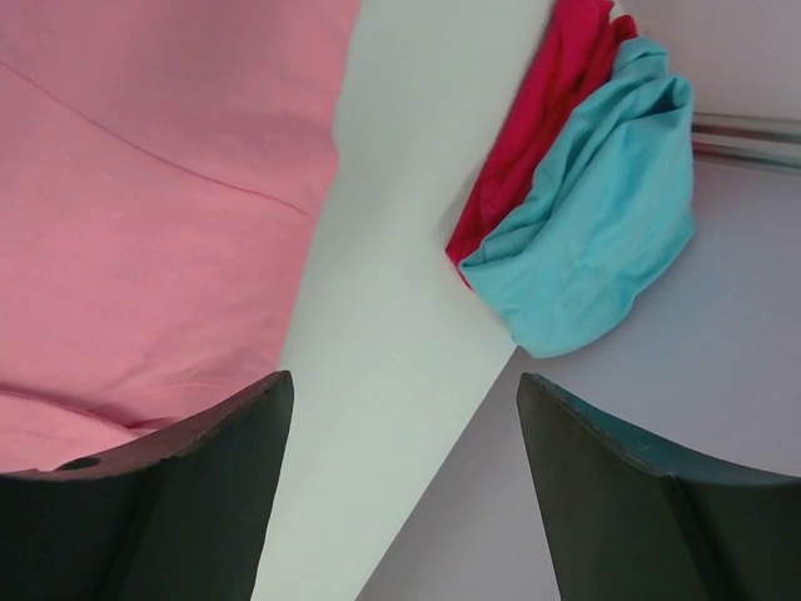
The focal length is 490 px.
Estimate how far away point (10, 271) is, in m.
0.21
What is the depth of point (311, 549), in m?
0.41
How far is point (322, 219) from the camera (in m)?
0.28
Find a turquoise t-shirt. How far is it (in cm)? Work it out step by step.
Location: (602, 224)
Endpoints: (513, 335), (691, 93)
Size in pixels = sqrt((691 - 513)^2 + (335 - 93)^2) = 300 px
Real size: about 18.4 cm
Distance = focal length * real size / size in pixels = 490 * 18.4 / 300 = 30.1 cm
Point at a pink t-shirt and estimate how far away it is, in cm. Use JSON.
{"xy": [168, 153], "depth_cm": 22.4}
